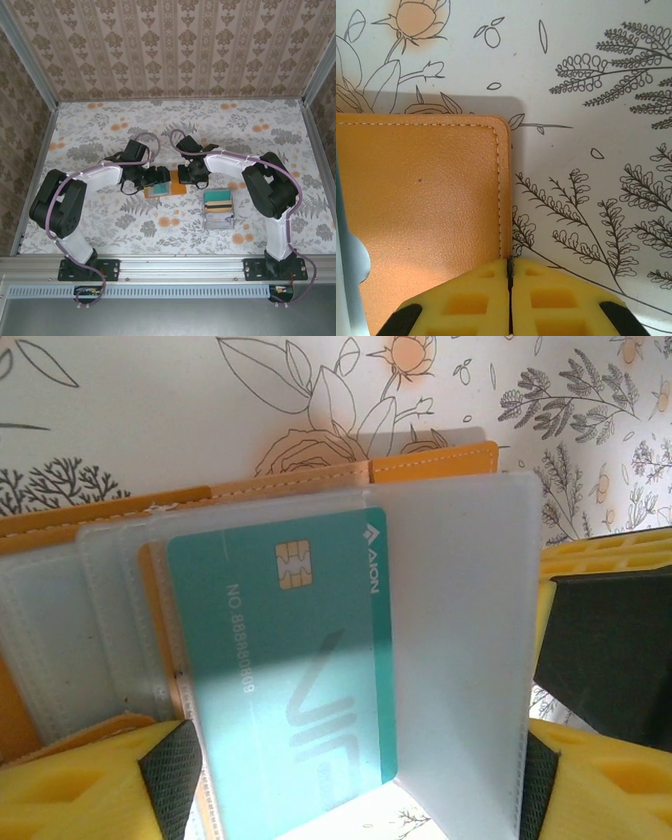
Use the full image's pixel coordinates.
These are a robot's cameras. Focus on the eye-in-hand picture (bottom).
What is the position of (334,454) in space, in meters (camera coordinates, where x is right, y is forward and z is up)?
(-0.001, 0.115, 0.038)

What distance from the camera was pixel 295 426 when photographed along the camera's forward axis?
10.7 centimetres

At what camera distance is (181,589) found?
84mm

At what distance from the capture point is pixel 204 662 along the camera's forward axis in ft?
0.292

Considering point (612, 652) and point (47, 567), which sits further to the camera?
point (612, 652)

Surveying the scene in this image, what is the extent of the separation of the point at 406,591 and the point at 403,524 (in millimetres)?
16

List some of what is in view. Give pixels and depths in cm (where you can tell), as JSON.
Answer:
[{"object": "teal credit card", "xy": [284, 662], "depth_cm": 9.7}, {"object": "clear plastic sleeve", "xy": [462, 651]}]

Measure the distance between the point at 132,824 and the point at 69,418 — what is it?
0.077 meters

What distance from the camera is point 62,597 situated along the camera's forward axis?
0.080 m

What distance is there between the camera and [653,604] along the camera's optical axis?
102mm

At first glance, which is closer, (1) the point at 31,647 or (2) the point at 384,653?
(1) the point at 31,647

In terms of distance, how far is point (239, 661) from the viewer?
0.303 feet

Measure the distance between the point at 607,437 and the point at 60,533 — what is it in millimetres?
224

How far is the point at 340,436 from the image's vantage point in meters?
0.115

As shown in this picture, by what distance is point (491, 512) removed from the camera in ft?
0.239

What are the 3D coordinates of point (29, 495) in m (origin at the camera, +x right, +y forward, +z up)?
(-0.061, 0.080, 0.018)

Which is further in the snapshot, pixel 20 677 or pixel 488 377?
pixel 488 377

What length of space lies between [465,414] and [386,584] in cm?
7.5
